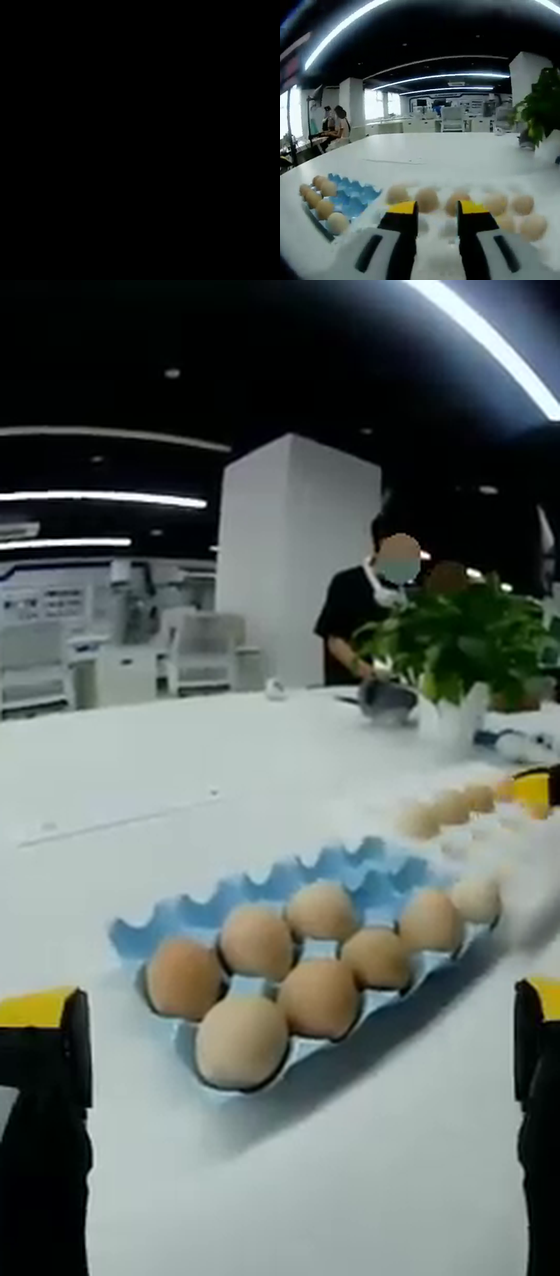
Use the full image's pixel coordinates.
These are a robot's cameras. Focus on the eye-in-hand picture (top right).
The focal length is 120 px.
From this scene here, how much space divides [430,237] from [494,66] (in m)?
4.901

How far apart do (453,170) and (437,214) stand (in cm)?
20.9

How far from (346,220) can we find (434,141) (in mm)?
613

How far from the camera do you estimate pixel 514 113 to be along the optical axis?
1.358 ft

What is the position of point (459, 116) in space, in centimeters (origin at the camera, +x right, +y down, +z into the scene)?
(77.8, -48.7, 237.1)

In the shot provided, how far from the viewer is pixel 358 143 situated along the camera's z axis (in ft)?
2.853

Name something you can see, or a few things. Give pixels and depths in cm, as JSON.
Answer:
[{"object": "blue egg tray", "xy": [348, 196], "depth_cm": 20.5}, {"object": "white bench", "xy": [443, 160], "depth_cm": 42.0}, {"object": "white tray", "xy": [443, 224], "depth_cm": 13.0}]

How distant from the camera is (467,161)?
1.261 ft

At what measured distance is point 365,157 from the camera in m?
0.532

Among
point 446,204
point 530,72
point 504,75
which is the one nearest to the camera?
point 446,204

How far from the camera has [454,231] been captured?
0.116 m

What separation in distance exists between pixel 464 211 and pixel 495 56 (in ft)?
13.478

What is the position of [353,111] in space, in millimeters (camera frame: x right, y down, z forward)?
(-2390, -1016, 3798)

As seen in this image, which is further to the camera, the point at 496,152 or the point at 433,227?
the point at 496,152

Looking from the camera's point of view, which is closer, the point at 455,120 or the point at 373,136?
the point at 373,136

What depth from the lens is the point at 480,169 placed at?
0.319 meters

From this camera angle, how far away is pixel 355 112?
154.63 inches

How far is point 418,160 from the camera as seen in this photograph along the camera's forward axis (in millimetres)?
445
